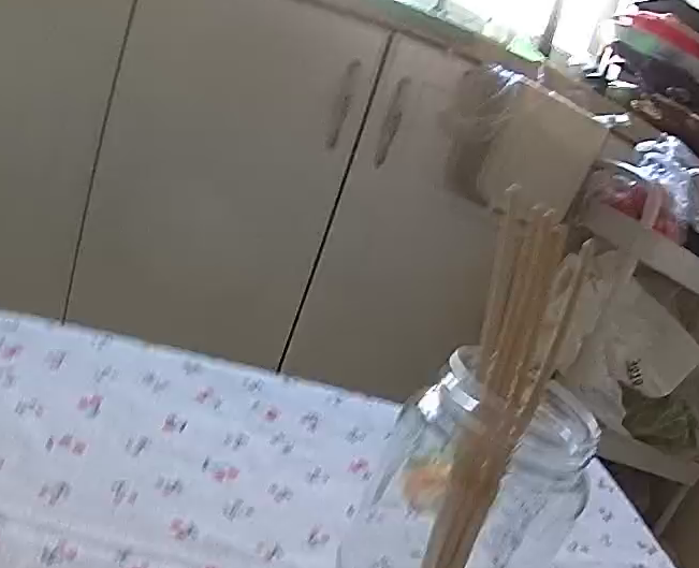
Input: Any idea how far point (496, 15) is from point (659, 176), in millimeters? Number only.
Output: 823
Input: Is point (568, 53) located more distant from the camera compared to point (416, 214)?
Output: Yes
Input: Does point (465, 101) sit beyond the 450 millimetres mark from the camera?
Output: Yes
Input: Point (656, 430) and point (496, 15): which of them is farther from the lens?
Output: point (496, 15)
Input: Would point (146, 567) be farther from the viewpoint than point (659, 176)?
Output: No
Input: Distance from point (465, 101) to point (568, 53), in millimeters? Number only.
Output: 802
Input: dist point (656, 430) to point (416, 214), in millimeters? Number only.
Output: 494
